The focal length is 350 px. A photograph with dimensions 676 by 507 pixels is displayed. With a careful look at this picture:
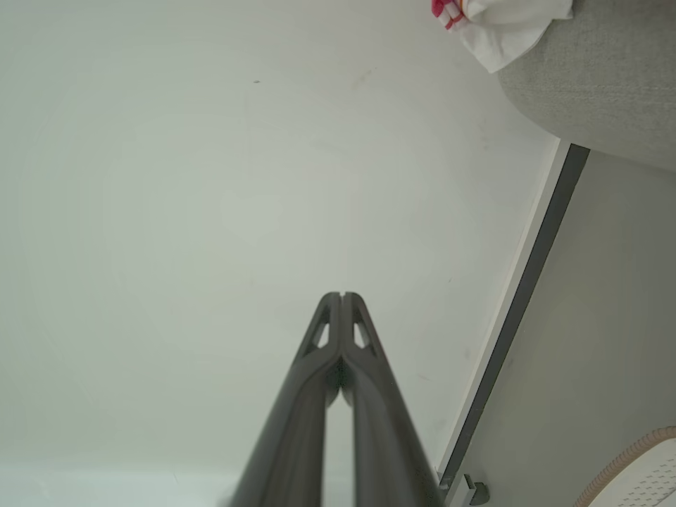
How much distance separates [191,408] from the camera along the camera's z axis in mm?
840

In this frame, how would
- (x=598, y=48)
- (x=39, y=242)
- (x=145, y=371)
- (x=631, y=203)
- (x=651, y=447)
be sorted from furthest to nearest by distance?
(x=145, y=371), (x=39, y=242), (x=631, y=203), (x=651, y=447), (x=598, y=48)

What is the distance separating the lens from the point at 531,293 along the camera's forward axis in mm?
738

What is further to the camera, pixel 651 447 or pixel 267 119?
pixel 267 119

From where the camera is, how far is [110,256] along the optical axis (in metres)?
0.671

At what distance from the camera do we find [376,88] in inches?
22.60

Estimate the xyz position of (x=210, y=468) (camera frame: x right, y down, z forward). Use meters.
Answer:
(-0.368, 0.618, 0.936)

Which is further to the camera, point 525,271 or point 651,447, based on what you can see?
point 525,271

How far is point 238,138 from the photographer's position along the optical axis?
0.597 m

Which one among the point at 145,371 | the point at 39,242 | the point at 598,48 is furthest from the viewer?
the point at 145,371

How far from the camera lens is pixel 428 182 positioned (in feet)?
2.091

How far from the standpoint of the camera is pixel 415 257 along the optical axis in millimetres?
697

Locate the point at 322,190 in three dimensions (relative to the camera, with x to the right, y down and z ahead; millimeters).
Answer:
(-30, -114, 637)

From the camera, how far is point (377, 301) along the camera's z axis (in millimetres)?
732

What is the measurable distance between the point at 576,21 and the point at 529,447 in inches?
31.76

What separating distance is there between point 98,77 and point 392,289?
62.5 cm

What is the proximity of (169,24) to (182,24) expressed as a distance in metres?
0.019

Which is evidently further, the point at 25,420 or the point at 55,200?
the point at 25,420

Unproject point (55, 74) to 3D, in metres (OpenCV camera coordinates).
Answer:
(-0.439, -0.278, 0.546)

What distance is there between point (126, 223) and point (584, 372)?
890 millimetres

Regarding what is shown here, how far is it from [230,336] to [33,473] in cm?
80.5

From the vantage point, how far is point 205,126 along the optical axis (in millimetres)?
587

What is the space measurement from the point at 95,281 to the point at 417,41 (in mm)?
737
